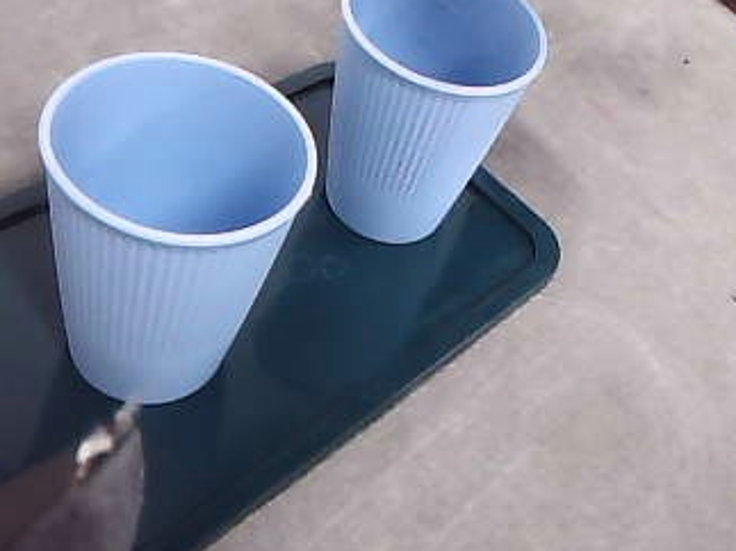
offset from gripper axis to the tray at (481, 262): right: 1.3 cm, down: 12.5 cm
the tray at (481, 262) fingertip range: 35.4 cm
